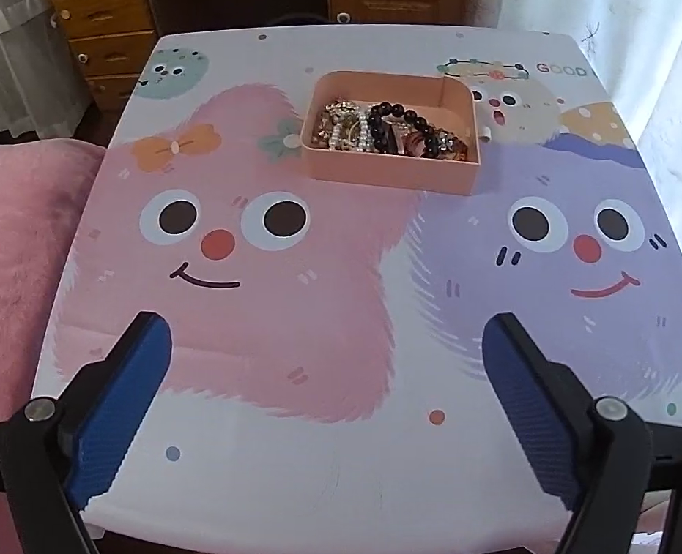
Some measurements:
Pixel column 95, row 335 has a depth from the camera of 0.38 metres.
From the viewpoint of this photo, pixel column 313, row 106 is 0.46 metres away.
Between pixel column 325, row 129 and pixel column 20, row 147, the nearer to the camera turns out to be pixel column 325, row 129.
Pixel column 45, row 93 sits 1.17 metres from the camera.
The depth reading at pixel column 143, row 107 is 0.52 metres.
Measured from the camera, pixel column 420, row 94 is 0.49 metres away.
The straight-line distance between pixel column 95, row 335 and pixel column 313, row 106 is 0.33 metres.
